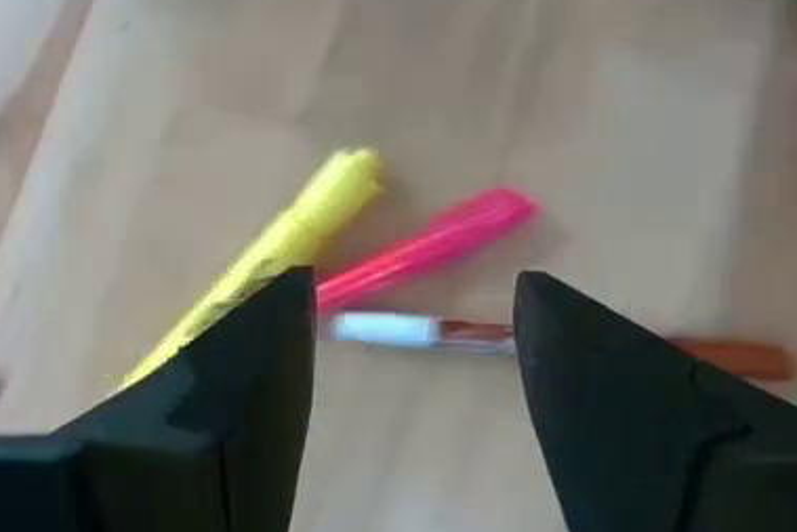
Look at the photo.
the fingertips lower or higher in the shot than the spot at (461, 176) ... lower
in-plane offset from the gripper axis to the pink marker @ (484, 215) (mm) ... 26 right, 25 down
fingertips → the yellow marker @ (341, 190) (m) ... 0.11
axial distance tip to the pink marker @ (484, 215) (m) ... 0.10
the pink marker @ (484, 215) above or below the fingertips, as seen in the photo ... above
